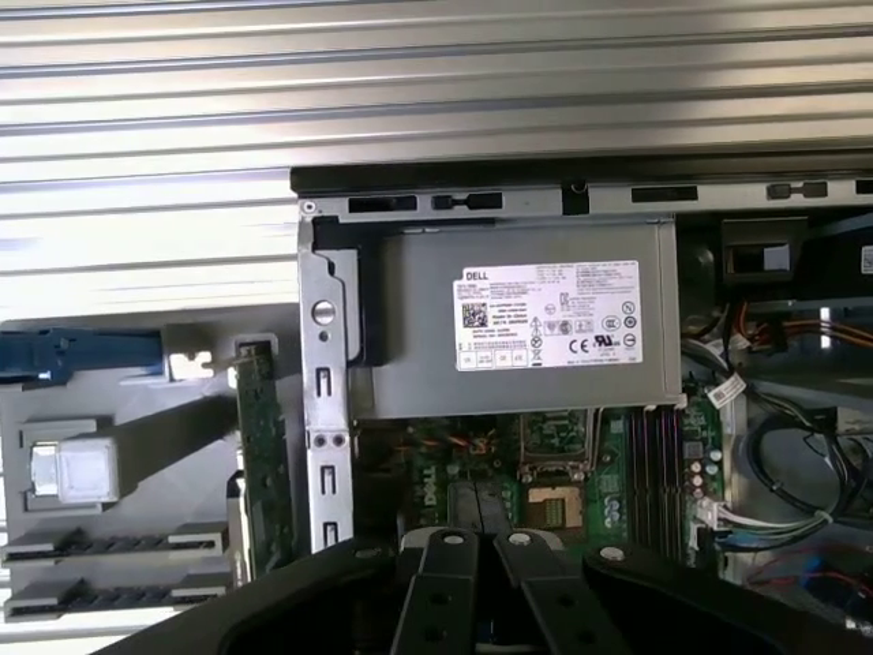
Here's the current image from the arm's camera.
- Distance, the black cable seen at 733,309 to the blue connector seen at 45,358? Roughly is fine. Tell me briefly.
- 368 mm
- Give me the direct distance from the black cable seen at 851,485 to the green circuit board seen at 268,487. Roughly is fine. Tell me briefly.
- Close to 362 mm.
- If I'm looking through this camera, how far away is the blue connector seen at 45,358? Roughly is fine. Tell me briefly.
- Close to 237 mm.
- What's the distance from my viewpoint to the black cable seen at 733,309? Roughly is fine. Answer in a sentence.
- I'd say 328 mm.
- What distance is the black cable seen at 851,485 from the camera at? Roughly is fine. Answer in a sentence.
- The camera is 334 mm from the black cable seen at 851,485.
